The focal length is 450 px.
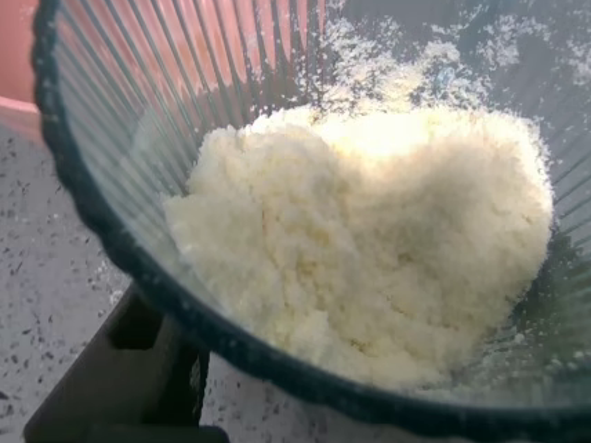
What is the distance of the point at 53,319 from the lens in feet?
0.616

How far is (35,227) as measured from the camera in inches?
8.13

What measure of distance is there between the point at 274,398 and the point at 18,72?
17.7 cm

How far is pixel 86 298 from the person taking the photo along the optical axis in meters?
0.192

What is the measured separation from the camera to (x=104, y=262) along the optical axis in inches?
7.87

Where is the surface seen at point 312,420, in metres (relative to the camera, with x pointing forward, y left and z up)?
(0.173, -0.007, -0.078)

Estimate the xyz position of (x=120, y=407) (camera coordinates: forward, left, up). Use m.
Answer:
(0.071, 0.027, -0.029)

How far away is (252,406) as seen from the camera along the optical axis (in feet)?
0.574

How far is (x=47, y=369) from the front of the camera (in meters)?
0.179

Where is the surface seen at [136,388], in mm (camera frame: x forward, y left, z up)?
(74, 26, -27)

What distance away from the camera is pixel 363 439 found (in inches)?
6.71

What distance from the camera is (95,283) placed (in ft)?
0.641

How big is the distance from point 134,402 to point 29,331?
0.459ft

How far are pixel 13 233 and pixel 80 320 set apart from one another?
53 millimetres

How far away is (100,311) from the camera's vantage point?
0.623ft
